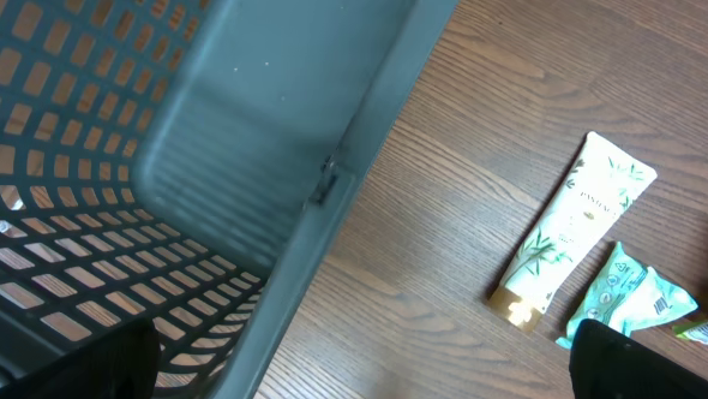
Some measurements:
The actual distance between the spot at column 399, row 188 and the spot at column 173, row 231 is close to 10 in.
Relative to the camera, the spot at column 148, row 93 sits at a depth of 17 in.
The spot at column 499, row 31 has a depth from the camera of 17 in.
The estimated depth of the spot at column 43, row 79 from the camera is 12 in.
